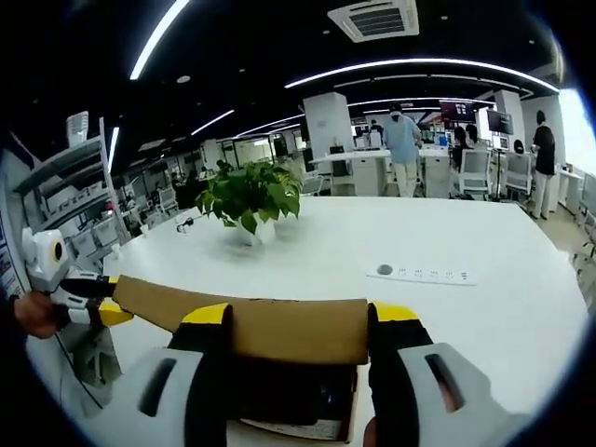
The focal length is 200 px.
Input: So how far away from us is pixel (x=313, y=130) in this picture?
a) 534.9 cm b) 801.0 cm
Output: a
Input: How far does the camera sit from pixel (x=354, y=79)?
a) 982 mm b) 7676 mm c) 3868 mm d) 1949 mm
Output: c
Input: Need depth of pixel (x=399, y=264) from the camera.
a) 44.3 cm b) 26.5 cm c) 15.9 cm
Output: a
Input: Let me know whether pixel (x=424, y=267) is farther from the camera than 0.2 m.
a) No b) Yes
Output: b
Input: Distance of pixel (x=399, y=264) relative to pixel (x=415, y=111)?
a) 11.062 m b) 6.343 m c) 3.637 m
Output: b
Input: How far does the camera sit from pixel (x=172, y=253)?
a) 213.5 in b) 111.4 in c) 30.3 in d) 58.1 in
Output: c
